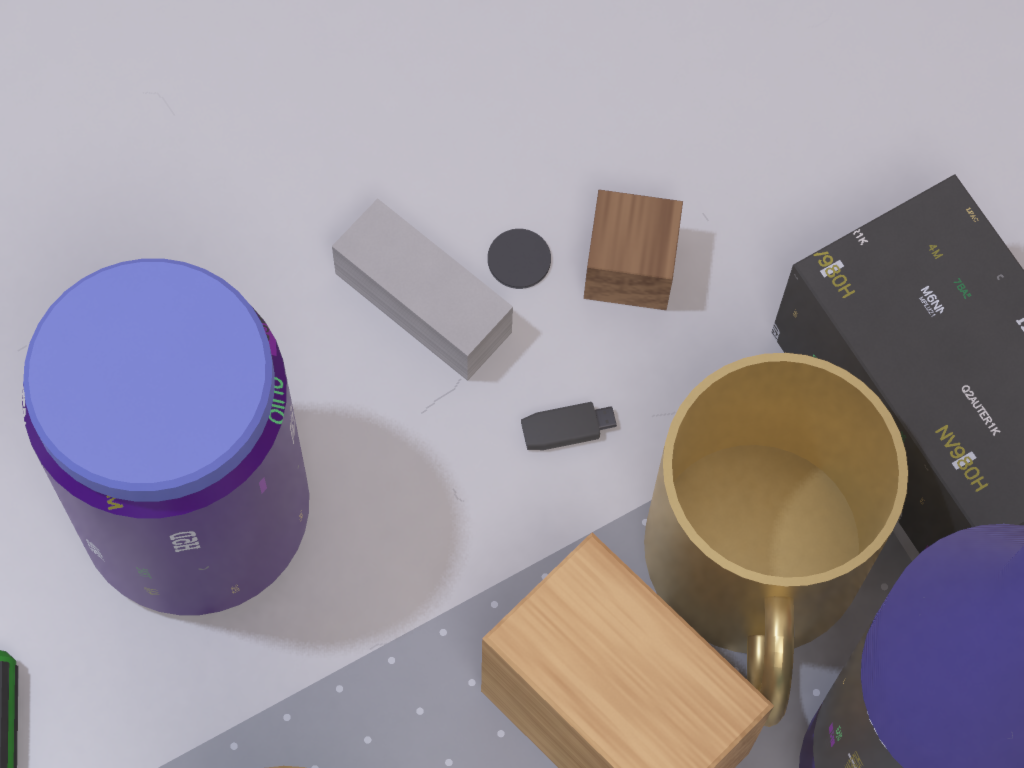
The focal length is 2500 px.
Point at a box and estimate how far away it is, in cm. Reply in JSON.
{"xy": [927, 350], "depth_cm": 87.5}
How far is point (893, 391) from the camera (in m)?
0.870
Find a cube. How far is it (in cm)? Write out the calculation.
Position in the image: (633, 249)
Opposite edges: (625, 304), (641, 195)
Apparent size = √((641 − 625)² + (304 − 195)²) = 110 px
Real size ≈ 4.3 cm
Distance from the camera = focal length × real size / apparent size = 2500 × 4.3 / 110 = 97.7 cm
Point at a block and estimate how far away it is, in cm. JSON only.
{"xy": [616, 674], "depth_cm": 82.1}
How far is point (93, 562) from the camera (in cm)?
90.0
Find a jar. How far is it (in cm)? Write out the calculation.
Position in the image: (168, 434)
Opposite edges: (58, 494), (286, 376)
Apparent size = √((286 − 58)² + (494 − 376)²) = 257 px
Real size ≈ 8.2 cm
Distance from the camera = focal length × real size / apparent size = 2500 × 8.2 / 257 = 79.8 cm
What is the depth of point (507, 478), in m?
0.930
